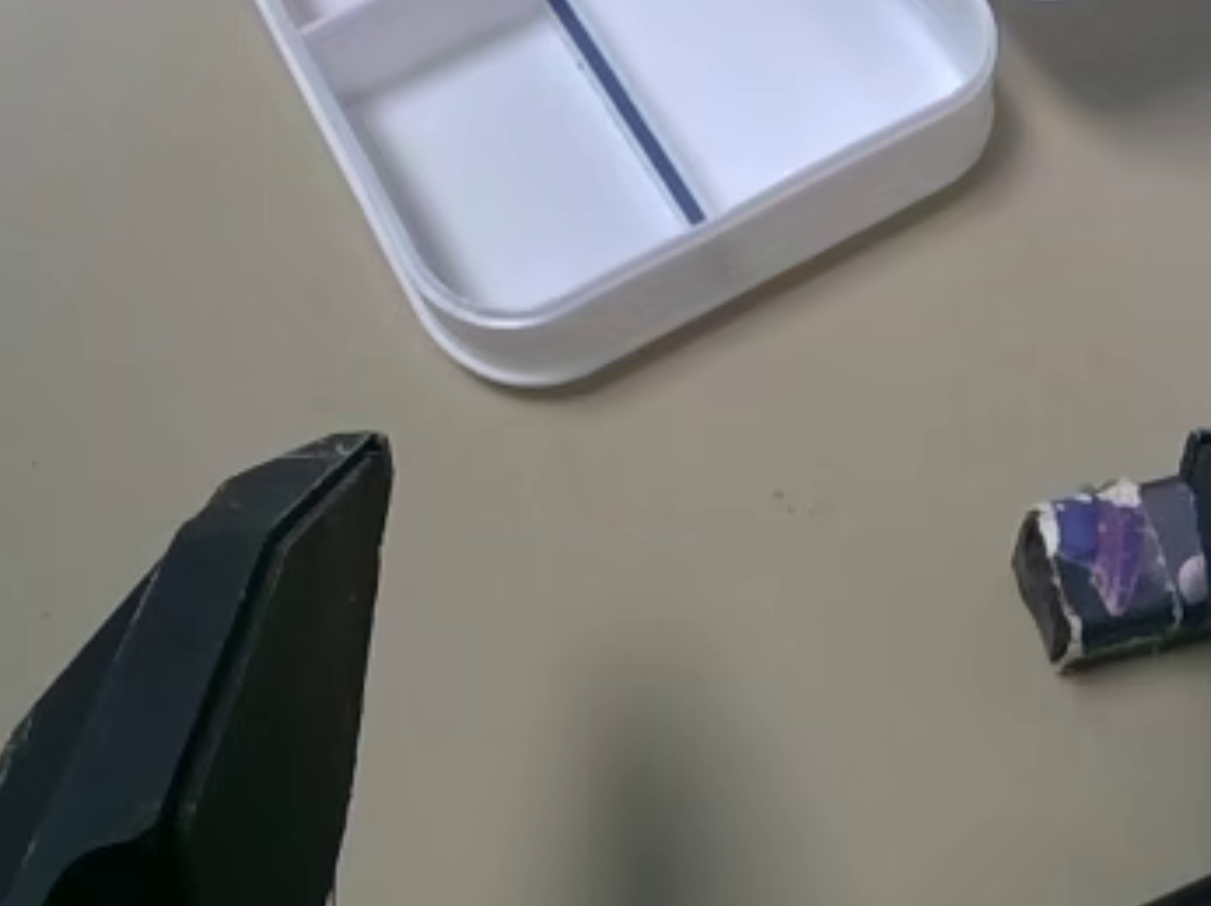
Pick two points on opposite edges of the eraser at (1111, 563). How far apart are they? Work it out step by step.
True span ≈ 1.9 cm
Edge pixels: (1094, 490), (1133, 657)
Span in the image = √((1133 - 1094)² + (657 - 490)²) = 171 px
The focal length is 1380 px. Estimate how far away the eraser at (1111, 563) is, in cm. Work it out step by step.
Distance = focal length · true span / span in the image = 1380 · 1.9 / 171 = 15.3 cm
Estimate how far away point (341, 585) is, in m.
0.107
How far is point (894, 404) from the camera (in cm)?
17.4
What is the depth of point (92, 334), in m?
0.192
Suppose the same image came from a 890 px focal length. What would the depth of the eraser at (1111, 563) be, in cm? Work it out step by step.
Distance = focal length · true span / span in the image = 890 · 1.9 / 171 = 9.9 cm
